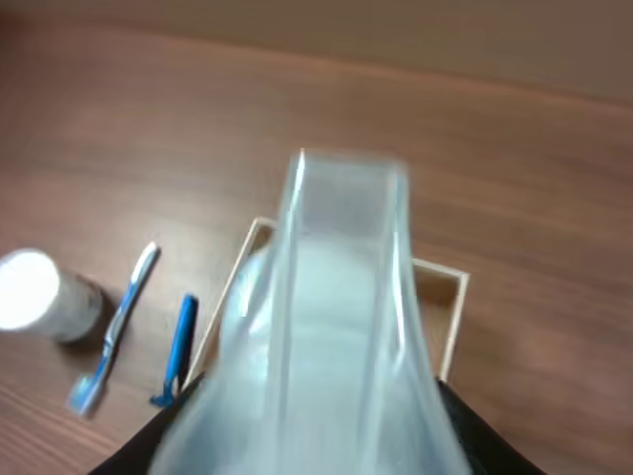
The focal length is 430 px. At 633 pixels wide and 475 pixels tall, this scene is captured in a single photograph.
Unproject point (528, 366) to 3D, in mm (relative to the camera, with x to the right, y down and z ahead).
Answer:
(196, 119, 388)

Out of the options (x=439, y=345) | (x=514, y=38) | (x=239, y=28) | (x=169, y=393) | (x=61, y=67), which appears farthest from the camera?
(x=61, y=67)

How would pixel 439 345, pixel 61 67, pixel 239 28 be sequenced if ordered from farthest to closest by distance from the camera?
pixel 61 67 → pixel 239 28 → pixel 439 345

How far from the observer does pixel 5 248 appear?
533mm

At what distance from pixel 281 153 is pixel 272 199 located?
0.211 feet

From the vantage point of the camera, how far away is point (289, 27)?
0.548 metres

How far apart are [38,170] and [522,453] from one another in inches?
25.55

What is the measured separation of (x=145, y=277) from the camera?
0.487 m

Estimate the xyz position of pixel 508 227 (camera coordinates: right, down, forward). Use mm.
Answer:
(202, -10, 444)

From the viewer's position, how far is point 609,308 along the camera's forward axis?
39.6 centimetres

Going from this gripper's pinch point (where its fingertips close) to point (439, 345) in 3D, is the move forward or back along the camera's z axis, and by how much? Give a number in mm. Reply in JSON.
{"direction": "forward", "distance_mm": 304}

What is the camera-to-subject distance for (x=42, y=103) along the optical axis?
62.8 cm

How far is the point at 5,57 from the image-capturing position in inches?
26.83

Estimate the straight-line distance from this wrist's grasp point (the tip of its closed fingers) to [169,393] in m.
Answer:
0.382

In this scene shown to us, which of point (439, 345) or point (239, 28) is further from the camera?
point (239, 28)

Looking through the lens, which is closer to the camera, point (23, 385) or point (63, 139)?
point (23, 385)

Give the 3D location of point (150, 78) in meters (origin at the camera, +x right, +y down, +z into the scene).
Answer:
(-0.235, -0.227, 0.614)

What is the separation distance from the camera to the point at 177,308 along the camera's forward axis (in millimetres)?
467

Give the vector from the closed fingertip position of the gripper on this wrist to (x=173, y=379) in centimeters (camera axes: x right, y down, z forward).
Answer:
(-14.4, 10.6, 33.4)

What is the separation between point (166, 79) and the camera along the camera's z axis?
1.994 ft

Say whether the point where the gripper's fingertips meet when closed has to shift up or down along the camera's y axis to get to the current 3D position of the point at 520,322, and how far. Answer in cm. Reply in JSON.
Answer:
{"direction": "down", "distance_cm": 4.7}

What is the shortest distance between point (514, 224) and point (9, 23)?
2.756 ft

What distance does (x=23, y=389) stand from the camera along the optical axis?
0.457m

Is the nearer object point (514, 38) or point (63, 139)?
point (514, 38)

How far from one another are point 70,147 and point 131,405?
0.360 meters

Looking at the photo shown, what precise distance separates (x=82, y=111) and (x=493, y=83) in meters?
0.555

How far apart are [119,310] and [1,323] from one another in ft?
0.338
